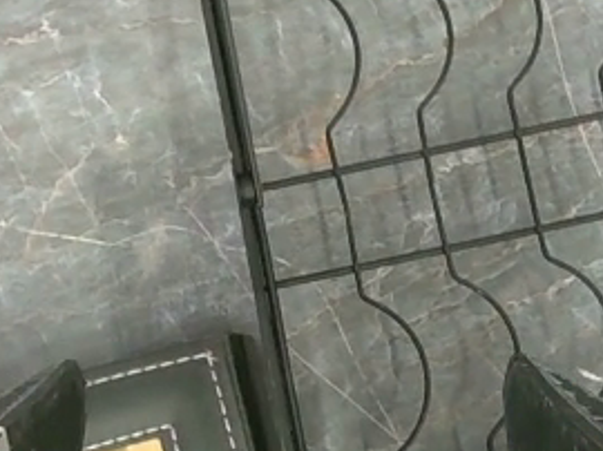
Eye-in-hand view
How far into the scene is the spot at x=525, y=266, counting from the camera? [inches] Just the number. 13.7
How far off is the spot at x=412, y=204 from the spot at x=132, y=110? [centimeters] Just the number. 12.0
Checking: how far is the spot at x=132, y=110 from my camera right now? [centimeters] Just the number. 36.3
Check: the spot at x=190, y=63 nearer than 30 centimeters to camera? no
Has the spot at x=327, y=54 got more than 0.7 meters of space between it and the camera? no
